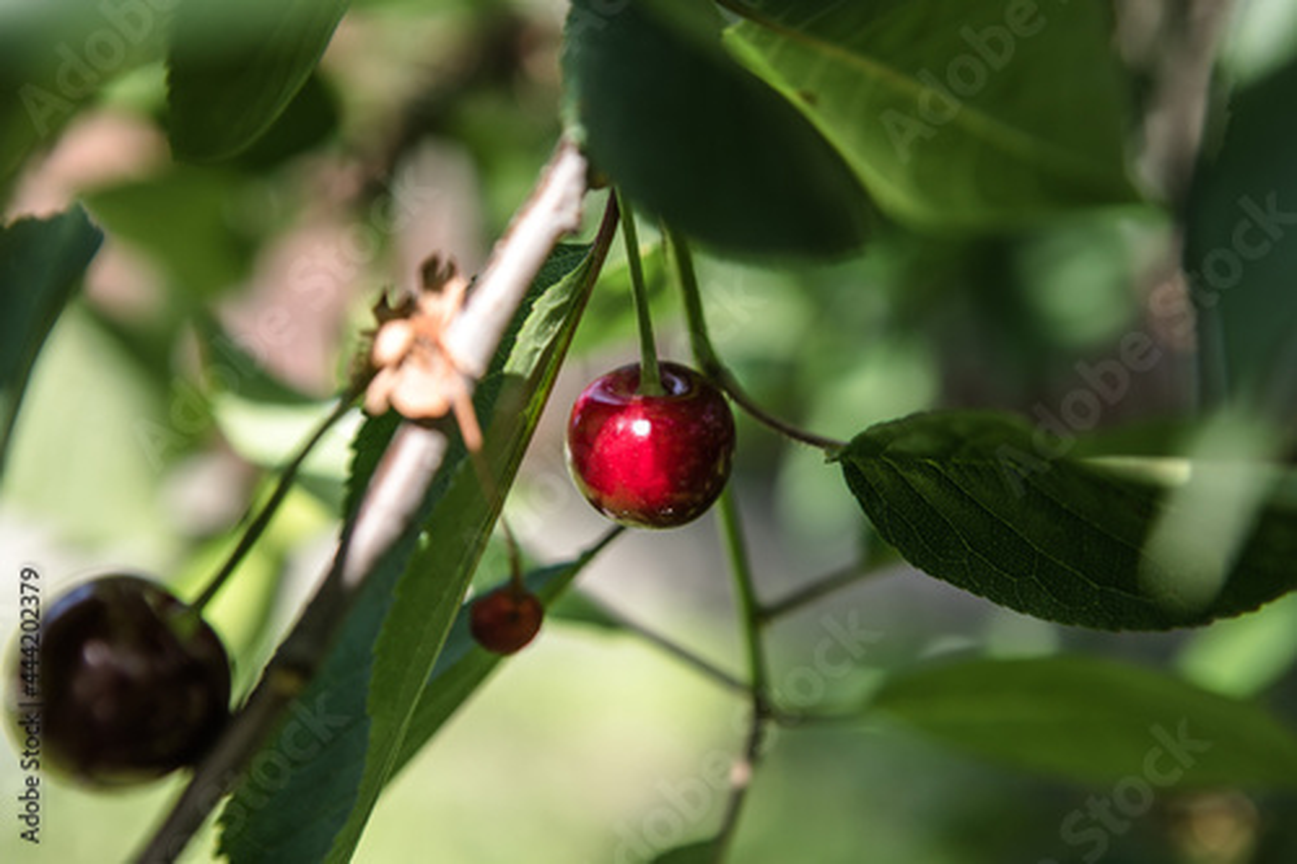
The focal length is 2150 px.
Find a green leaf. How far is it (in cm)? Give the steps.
Location: (403, 611)
Endpoints: (273, 860), (584, 247)
Apparent span = sqrt((584 - 273)^2 + (860 - 247)^2) = 687 px
Physical span ≈ 7.2 cm
Depth = focal length * physical span / apparent span = 2150 * 7.2 / 687 = 22.5 cm
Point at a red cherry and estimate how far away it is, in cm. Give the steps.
Location: (652, 447)
Endpoints: (569, 452), (732, 439)
Apparent span = sqrt((732 - 569)^2 + (452 - 439)^2) = 164 px
Physical span ≈ 1.8 cm
Depth = focal length * physical span / apparent span = 2150 * 1.8 / 164 = 23.6 cm
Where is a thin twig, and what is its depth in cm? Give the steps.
Location: (382, 499)
Endpoints: (154, 862), (579, 151)
Apparent span = sqrt((579 - 154)^2 + (862 - 151)^2) = 828 px
Physical span ≈ 7.7 cm
Depth = focal length * physical span / apparent span = 2150 * 7.7 / 828 = 20.0 cm
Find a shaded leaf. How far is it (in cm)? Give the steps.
Location: (475, 660)
Endpoints: (392, 771), (613, 530)
Apparent span = sqrt((613 - 392)^2 + (771 - 530)^2) = 327 px
Physical span ≈ 4.2 cm
Depth = focal length * physical span / apparent span = 2150 * 4.2 / 327 = 27.6 cm
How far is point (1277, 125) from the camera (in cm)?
28.3
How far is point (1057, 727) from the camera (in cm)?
35.5
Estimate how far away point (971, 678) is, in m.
0.353
